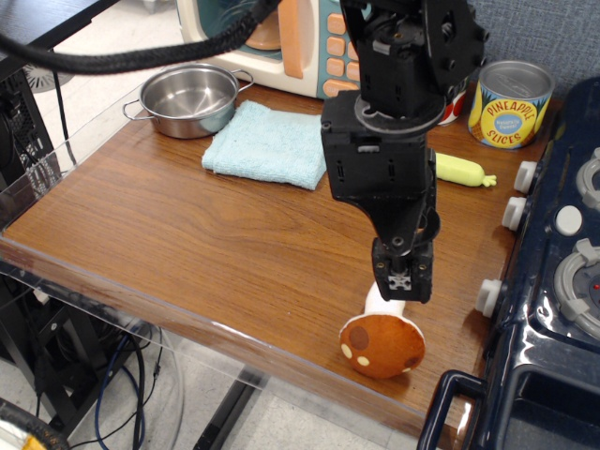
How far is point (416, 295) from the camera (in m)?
0.306
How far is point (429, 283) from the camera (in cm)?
28.5
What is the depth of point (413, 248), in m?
0.272
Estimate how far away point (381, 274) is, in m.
0.283
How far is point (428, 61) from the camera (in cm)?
22.8
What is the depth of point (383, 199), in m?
0.278
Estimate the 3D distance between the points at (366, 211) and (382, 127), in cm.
4.7
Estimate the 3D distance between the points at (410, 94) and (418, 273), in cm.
9.0
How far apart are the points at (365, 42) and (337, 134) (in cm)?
4.3
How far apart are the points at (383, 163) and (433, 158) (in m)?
0.063
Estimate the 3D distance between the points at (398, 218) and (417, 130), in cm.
4.6
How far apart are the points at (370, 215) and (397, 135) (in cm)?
4.5
